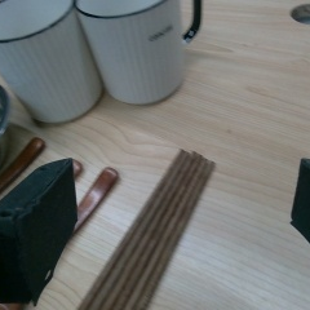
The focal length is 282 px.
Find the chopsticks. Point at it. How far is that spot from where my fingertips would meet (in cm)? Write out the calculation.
Where the fingertips would meet: pixel (181, 171), depth ≈ 11.2 cm
Chopsticks: pixel (158, 226), depth ≈ 20.1 cm
Forward = object depth - fingertip depth = 20.1 - 11.2 = 8.9 cm
Right of the fingertips ≈ -1.0 cm
Down from the fingertips ≈ 4.5 cm
Total distance = √(forward² + right² + down²) = √(8.9² + (-1.0)² + 4.5²) = 10.0 cm
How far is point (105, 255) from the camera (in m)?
0.197
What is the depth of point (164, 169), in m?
0.233
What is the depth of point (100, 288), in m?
0.181
